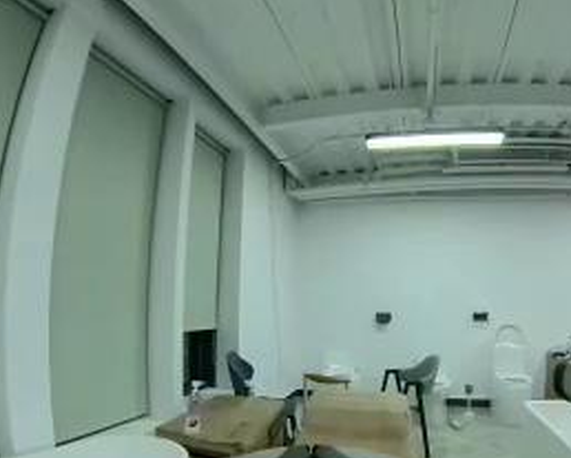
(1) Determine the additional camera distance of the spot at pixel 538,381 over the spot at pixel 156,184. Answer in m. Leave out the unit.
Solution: 0.71
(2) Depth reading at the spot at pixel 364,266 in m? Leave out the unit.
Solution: 4.15
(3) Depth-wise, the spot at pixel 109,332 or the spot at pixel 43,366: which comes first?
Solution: spot at pixel 43,366
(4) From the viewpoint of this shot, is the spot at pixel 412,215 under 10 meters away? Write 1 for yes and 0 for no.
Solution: 1
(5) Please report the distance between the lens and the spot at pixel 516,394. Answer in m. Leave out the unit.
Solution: 2.65
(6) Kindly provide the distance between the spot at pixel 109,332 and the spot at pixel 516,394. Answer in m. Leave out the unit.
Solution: 3.64
